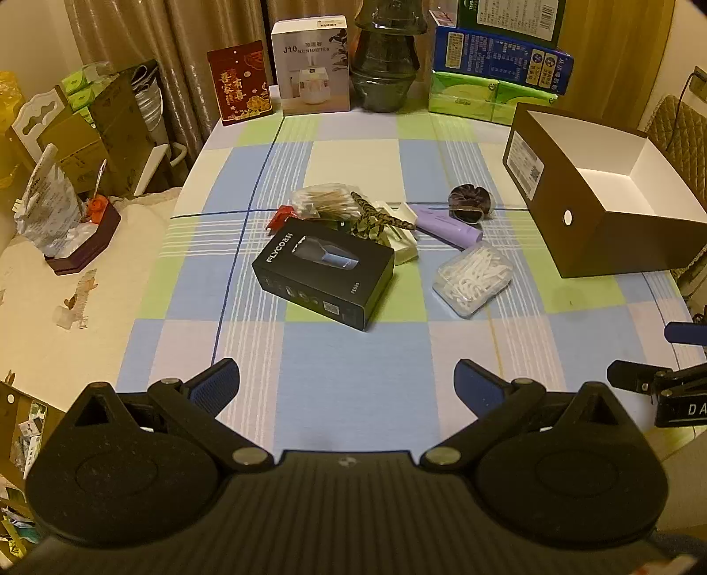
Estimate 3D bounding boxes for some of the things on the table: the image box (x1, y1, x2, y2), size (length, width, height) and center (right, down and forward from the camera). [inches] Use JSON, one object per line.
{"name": "black shaver box", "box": [252, 218, 394, 330], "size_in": [5.1, 3.2, 1.7], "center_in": [-1.1, -0.6, 13.4]}

